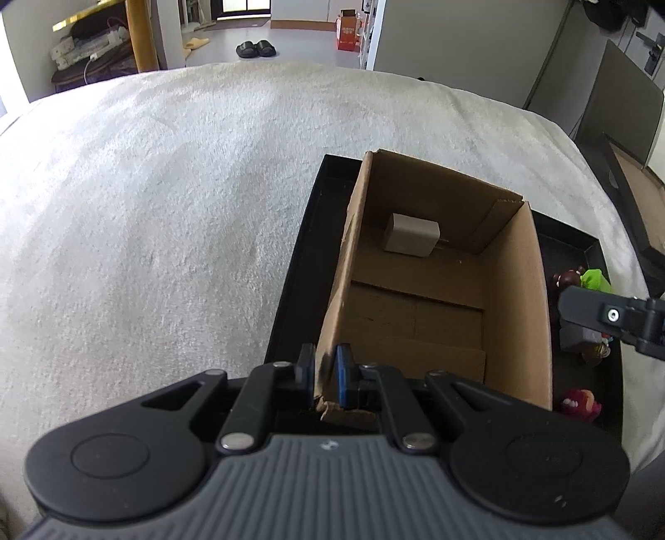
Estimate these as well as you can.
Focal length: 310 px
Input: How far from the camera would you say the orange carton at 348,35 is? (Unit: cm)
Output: 162.0 centimetres
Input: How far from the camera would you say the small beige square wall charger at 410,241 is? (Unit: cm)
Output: 28.3 centimetres
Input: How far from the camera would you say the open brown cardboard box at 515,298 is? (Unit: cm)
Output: 23.0 centimetres
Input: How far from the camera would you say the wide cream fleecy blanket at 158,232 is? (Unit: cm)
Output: 30.3 centimetres
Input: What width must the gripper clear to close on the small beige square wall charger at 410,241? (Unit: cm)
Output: 5.2 centimetres
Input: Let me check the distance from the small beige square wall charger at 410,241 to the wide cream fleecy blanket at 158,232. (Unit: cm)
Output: 26.6 centimetres
